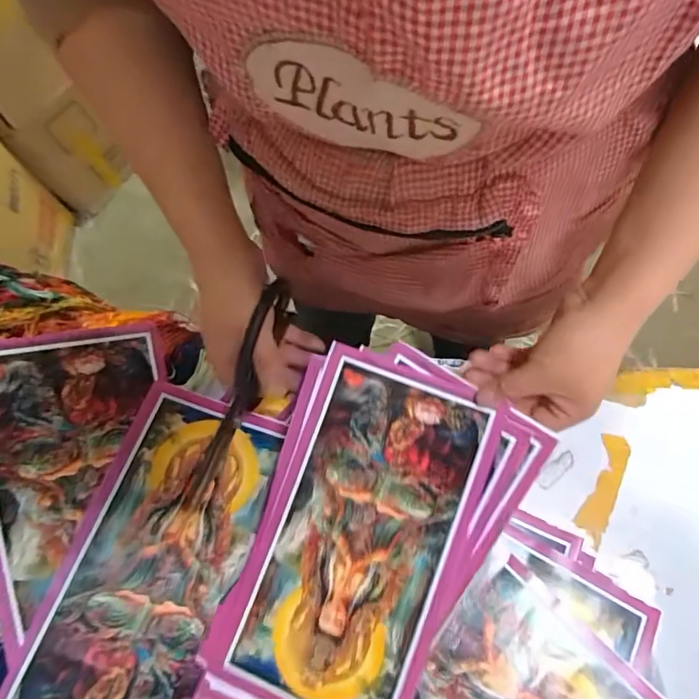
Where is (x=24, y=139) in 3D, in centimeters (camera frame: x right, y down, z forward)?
(-76.6, -49.9, 124.6)

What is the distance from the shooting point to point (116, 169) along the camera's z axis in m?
1.459

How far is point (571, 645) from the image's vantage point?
37.1 cm

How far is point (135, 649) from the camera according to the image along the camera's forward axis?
1.269 ft

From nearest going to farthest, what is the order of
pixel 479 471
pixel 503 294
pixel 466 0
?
pixel 466 0, pixel 479 471, pixel 503 294

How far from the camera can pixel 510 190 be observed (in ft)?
0.981

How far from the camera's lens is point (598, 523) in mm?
404

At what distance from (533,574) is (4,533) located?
40.0 centimetres

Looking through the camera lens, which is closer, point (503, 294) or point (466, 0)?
point (466, 0)

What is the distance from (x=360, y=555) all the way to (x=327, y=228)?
0.820 feet

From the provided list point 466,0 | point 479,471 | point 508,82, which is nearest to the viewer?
point 466,0

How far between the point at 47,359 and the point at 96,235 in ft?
3.942

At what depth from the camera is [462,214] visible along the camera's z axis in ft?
0.997

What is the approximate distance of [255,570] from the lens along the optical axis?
39.5 cm

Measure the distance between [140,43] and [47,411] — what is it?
271mm

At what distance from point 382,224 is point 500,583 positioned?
29.7 centimetres

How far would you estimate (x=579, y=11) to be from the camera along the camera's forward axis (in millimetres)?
162

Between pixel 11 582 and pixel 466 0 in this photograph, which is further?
pixel 11 582

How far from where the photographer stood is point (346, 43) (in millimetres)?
198

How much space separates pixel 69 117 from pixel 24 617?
1.311 m

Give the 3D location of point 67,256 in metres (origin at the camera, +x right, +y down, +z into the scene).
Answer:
(-0.749, -0.247, 1.390)

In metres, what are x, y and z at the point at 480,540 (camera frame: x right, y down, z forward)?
(0.096, 0.140, 0.356)

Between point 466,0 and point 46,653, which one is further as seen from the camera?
point 46,653
